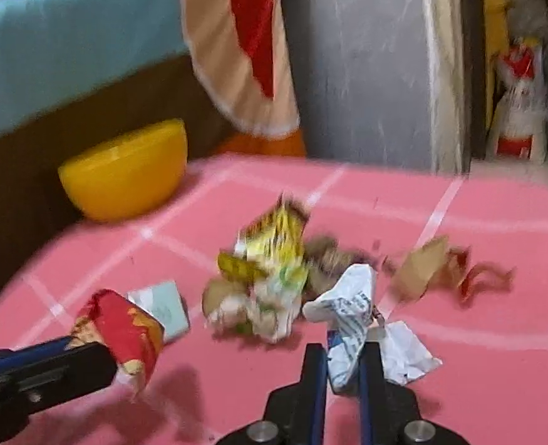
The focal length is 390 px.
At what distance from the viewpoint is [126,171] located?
1.029 feet

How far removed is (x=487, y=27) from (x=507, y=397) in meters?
1.507

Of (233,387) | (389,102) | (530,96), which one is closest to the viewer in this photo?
(233,387)

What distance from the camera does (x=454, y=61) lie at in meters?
0.578

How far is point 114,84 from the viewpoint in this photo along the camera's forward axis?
0.382 m

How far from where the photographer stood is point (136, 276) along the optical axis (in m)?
0.272

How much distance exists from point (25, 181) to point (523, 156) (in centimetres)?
158.8

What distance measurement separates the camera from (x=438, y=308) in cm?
18.4

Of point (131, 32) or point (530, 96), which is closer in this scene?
point (131, 32)

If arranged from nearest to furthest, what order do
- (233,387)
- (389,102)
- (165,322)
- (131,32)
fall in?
(233,387) < (165,322) < (131,32) < (389,102)

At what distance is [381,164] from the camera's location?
74.0cm

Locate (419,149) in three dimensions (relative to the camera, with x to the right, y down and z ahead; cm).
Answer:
(27.1, -14.4, 68.2)

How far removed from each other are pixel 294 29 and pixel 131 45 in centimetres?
39.7

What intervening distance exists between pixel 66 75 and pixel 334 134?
1.795 feet

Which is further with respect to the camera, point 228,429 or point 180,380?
point 180,380

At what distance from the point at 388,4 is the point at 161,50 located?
1.292ft

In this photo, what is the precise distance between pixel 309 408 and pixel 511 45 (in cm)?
164.1

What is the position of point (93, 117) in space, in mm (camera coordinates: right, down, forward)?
(-199, -116, 377)

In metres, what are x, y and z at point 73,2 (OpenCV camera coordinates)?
(-0.196, -0.208, 0.282)

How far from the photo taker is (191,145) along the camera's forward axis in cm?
50.1

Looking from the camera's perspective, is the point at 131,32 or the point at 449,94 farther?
the point at 449,94

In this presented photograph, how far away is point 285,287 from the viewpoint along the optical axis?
0.645 ft

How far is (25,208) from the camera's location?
0.330 metres
